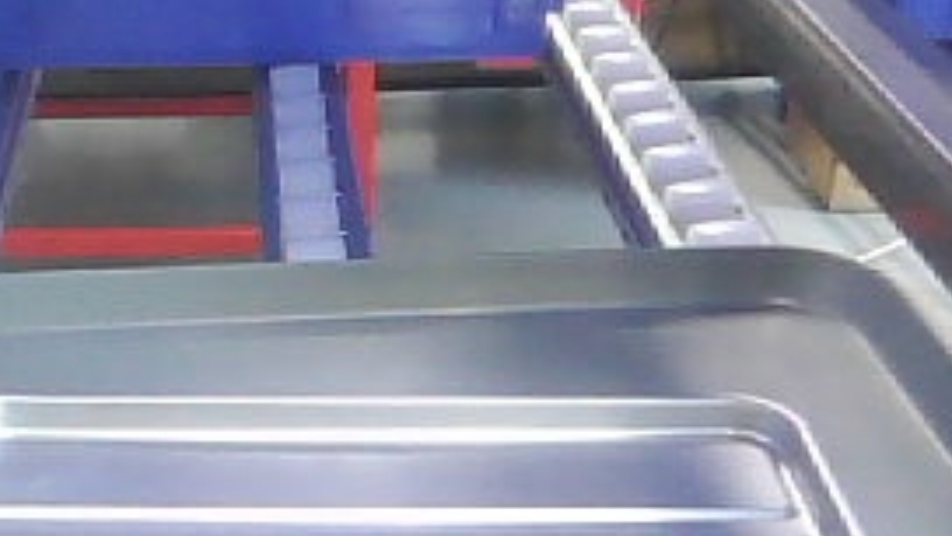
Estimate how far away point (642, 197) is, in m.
0.681
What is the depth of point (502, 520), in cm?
45.1
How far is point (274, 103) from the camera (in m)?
0.774
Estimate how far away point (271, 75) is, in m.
0.779
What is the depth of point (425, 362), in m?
0.534
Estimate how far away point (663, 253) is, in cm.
64.9
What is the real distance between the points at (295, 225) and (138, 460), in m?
0.208
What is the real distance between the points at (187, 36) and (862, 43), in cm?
29.1
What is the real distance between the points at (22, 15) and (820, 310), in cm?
38.9
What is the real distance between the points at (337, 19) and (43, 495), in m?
0.378
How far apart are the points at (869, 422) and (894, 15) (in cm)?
34.8
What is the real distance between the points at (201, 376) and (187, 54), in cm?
28.9
